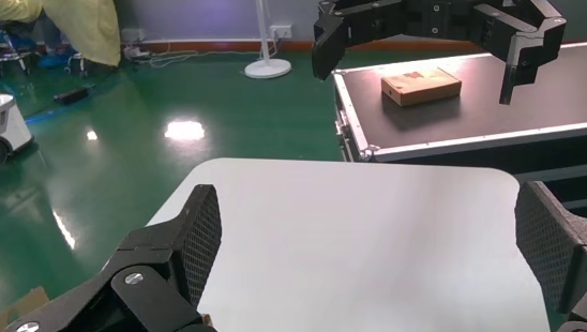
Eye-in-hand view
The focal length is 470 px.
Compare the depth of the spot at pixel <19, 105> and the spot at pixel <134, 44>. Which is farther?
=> The spot at pixel <134, 44>
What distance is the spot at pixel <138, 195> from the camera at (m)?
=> 2.23 m
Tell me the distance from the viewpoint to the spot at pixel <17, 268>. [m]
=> 1.85 m
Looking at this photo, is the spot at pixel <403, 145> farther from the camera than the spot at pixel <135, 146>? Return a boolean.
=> False
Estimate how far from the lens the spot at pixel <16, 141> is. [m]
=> 2.66 m
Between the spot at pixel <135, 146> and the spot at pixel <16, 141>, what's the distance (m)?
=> 0.64 m
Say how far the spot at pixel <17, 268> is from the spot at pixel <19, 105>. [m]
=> 1.69 m
